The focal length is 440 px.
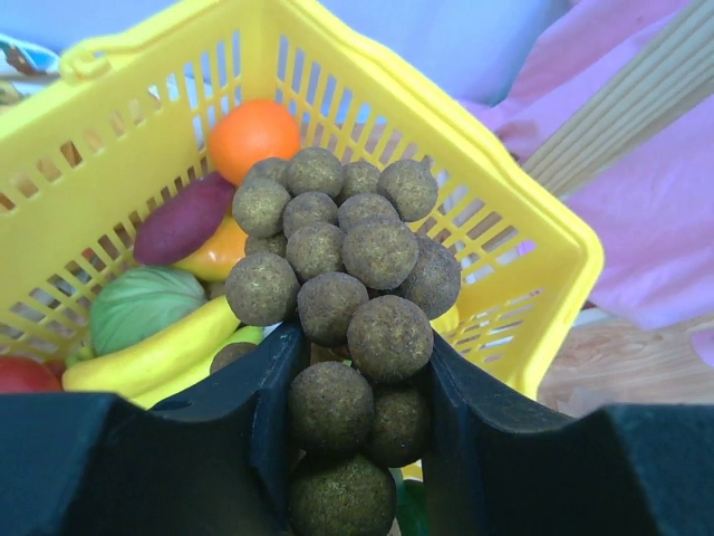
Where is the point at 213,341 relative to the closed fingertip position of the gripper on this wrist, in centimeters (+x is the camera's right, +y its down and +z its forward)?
(-11.8, 3.6, 19.5)

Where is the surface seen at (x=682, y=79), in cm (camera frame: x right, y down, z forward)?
(18.2, -11.0, 24.6)

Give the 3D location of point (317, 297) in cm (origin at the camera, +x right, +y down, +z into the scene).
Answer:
(-1.2, 0.7, 11.5)

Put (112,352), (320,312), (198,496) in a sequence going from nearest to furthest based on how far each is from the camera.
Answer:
(198,496) < (320,312) < (112,352)

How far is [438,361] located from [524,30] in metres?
0.525

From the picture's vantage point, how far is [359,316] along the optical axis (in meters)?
0.107

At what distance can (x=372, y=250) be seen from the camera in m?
0.118

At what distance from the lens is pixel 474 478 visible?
0.061 meters

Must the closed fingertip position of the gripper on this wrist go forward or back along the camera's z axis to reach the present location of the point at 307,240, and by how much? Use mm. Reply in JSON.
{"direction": "back", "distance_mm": 20}

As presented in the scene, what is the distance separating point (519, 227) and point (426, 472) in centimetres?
24.3

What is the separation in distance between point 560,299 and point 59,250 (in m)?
0.347

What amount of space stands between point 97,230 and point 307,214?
0.880ft

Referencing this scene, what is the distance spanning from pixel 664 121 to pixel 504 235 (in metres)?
0.124

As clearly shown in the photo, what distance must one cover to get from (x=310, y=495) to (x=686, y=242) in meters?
0.474

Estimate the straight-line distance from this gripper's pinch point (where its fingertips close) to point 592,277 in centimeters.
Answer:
19.9

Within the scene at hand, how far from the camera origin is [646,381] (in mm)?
550

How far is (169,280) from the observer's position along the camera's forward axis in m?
0.370

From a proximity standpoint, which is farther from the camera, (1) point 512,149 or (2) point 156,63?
(1) point 512,149

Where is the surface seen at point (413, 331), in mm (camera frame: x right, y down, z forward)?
(12, 14, 104)

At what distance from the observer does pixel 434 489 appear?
9.2 cm

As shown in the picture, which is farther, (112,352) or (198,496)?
(112,352)

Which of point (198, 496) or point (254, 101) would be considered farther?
point (254, 101)

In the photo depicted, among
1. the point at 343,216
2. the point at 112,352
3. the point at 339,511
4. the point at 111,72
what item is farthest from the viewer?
the point at 112,352

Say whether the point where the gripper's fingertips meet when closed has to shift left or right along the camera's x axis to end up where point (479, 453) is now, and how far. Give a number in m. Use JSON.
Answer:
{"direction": "right", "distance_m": 0.016}

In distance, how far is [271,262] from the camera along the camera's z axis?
12.4cm

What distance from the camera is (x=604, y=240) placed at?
1.721 feet

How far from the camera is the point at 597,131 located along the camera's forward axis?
304 millimetres
